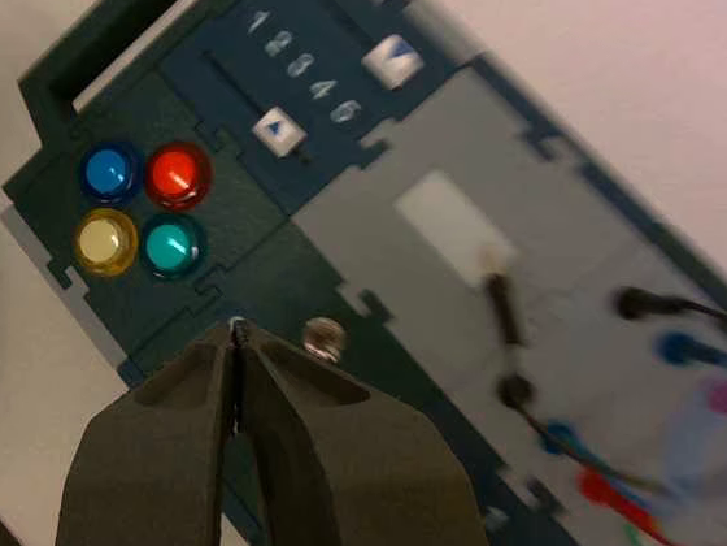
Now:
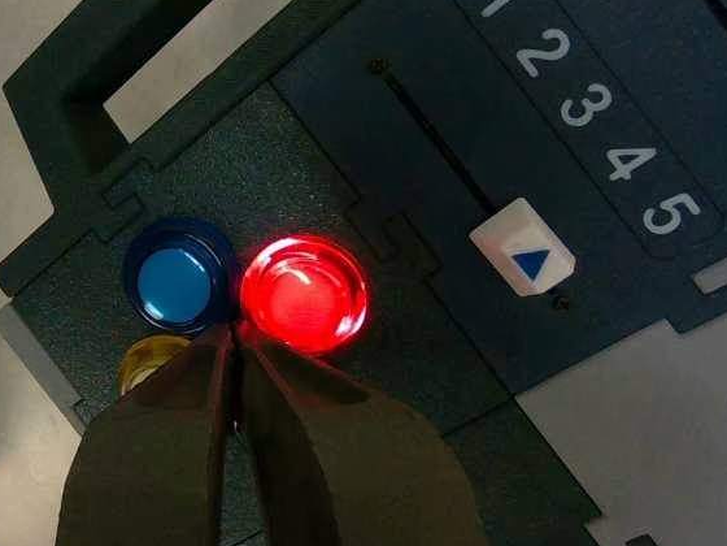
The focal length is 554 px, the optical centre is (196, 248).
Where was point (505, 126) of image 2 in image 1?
[267, 77]
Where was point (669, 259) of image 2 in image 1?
[348, 133]
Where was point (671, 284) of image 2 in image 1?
[351, 145]
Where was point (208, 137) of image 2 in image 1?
[125, 96]
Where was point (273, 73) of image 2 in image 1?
[157, 62]
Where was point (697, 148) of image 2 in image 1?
[351, 79]
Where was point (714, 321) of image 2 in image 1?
[375, 162]
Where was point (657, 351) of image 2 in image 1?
[353, 181]
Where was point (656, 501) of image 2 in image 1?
[368, 266]
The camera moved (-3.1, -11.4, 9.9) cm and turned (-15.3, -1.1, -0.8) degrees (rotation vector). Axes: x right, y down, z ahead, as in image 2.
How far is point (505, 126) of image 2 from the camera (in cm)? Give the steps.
Same point in image 1: (267, 77)
Lens distortion: small
With the camera's turn undone = (267, 77) rotated by (15.3, 1.1, 0.8) degrees = (292, -104)
Shift in y = -104 - 126 = -230 px
Pixels from centre = -104 - 248 = -352 px
Depth = (focal length * move down - pixels from centre * move ahead) / shift = (554 * (-11.4) - (-352) * 9.9) / (-230) = (-6315.6 - (-3484.8)) / (-230) = -2830.8 / (-230) = 12.3 cm
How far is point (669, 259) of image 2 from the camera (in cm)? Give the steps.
Same point in image 1: (348, 133)
Lens distortion: small
With the camera's turn undone = (348, 133) rotated by (15.3, 1.1, 0.8) degrees = (378, -33)
Shift in y = -33 - 259 = -292 px
Pixels from centre = -33 - 248 = -281 px
Depth = (focal length * move down - pixels from centre * move ahead) / shift = (554 * (-11.4) - (-281) * 9.9) / (-292) = (-6315.6 - (-2781.9)) / (-292) = -3533.7 / (-292) = 12.1 cm
